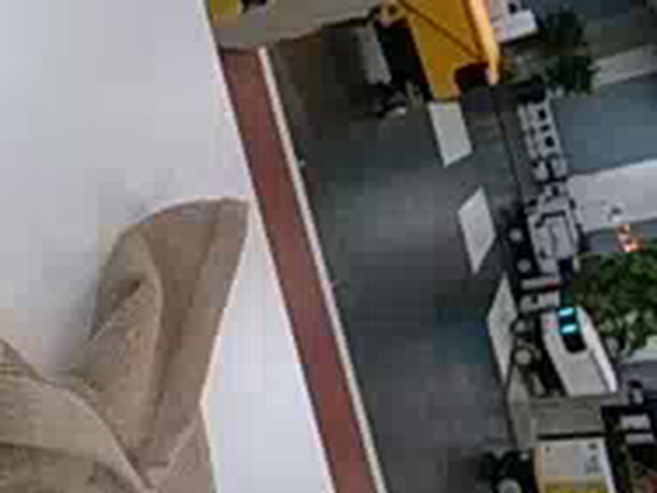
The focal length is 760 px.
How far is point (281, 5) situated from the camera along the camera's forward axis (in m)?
2.27

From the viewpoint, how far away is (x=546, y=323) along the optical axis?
7.59 metres

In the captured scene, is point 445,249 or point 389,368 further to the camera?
point 445,249

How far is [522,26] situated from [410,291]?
207.68 inches

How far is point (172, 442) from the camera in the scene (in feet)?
1.16

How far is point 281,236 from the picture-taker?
2884 millimetres

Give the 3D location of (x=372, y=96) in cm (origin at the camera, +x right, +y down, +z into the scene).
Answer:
(26.0, -95.1, 487.9)

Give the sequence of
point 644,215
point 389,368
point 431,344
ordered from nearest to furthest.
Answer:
point 389,368
point 431,344
point 644,215

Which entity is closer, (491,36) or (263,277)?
(263,277)

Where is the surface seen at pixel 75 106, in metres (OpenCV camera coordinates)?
(-0.126, -0.070, 0.362)

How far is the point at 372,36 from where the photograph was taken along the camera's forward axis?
193.40 inches

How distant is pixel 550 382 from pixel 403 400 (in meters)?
3.82

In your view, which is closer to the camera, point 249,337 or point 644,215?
point 249,337

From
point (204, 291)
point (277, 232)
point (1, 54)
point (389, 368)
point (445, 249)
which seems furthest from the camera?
point (445, 249)

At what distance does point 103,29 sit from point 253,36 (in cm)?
231.5

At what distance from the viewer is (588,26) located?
14505 millimetres

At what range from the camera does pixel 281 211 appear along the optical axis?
293.8 cm

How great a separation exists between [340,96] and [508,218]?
6.11 metres

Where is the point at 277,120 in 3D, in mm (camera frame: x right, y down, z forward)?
(-213, -520, 3132)

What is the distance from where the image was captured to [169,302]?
379 millimetres

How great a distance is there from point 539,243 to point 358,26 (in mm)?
5432

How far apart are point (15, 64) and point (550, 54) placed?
15.37 meters

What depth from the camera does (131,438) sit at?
1.107 ft
